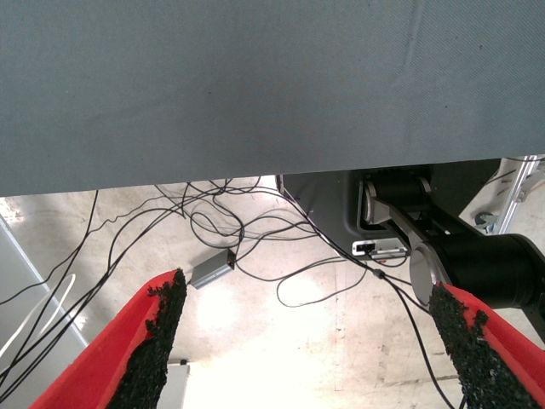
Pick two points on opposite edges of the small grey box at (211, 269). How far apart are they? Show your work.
Actual size ≈ 9.7 cm
Opposite edges: (206, 260), (217, 278)
Size in pixels = sqrt((217 - 206)^2 + (278 - 260)^2) = 21 px
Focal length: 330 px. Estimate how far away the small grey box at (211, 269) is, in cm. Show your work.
Depth = focal length * actual size / size in pixels = 330 * 9.7 / 21 = 152.4 cm
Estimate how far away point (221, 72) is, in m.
0.208
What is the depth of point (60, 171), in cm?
24.1
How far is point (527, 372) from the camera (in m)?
0.062
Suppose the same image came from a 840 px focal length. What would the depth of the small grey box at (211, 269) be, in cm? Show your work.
Depth = focal length * actual size / size in pixels = 840 * 9.7 / 21 = 388.0 cm
